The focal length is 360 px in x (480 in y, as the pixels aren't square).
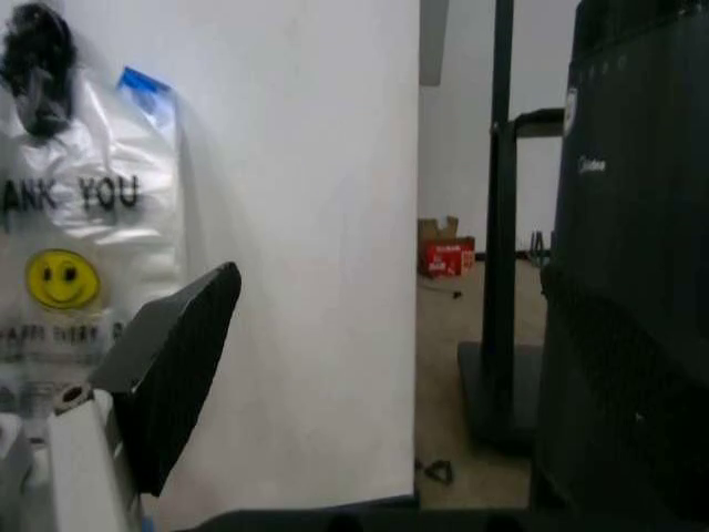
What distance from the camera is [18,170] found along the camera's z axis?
1.492ft

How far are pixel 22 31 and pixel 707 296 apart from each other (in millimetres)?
746

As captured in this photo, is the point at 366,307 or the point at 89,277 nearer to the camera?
the point at 89,277

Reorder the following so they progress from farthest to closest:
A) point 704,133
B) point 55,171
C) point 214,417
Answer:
point 214,417 → point 55,171 → point 704,133

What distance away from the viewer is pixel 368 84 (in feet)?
1.774

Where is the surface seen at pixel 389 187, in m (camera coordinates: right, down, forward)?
(0.062, -0.097, 0.565)

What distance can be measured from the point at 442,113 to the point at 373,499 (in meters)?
2.122

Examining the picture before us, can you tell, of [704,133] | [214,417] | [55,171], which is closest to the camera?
[704,133]

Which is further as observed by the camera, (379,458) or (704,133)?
(379,458)

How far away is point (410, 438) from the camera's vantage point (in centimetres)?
62.4

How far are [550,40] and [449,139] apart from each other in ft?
2.408

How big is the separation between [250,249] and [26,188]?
282 mm

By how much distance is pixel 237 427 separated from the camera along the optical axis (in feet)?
1.879

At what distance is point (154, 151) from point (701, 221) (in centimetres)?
58.8

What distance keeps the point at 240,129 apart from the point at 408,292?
12.50 inches

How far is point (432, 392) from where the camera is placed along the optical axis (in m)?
1.065

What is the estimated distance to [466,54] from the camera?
232.1cm

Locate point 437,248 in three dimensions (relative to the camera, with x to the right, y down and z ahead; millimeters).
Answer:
(565, -108, 2341)

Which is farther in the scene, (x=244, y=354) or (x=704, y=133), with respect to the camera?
(x=244, y=354)

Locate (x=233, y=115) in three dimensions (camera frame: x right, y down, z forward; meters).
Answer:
(-0.167, -0.167, 0.515)

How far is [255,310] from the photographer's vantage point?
55.3 cm

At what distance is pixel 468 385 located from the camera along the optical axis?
0.951 metres

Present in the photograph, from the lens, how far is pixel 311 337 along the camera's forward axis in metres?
0.572
